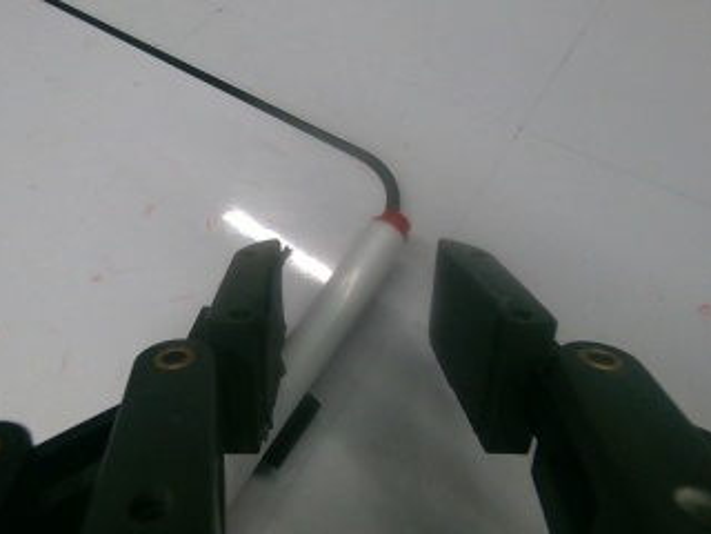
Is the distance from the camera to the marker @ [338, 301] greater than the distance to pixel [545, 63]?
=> No.
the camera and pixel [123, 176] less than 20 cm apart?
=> Yes.
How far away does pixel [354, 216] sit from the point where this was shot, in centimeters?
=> Approx. 12.9 cm.
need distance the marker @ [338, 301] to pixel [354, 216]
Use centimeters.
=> Approx. 2.5 cm.
